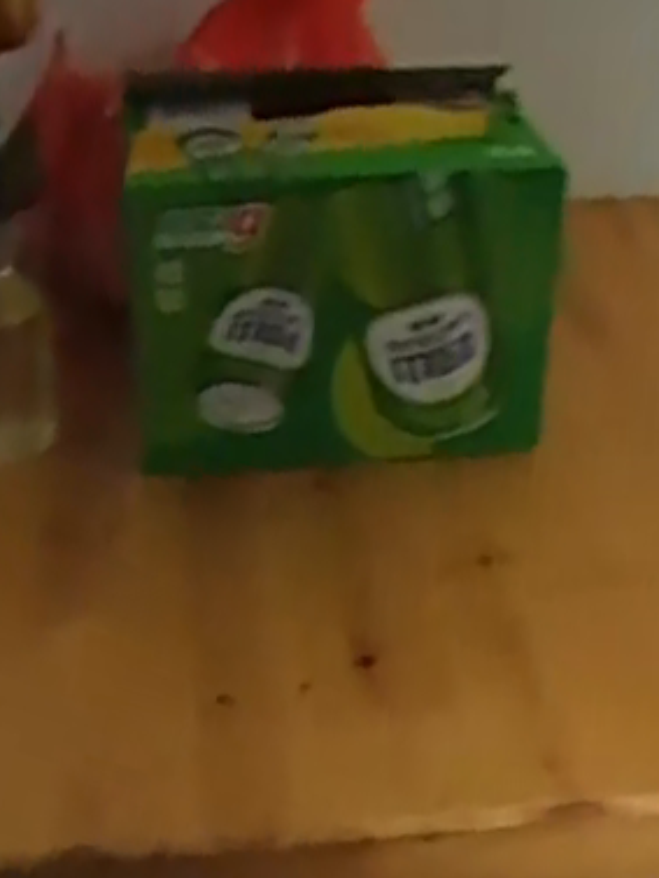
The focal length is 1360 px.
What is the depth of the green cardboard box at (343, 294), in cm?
92.3
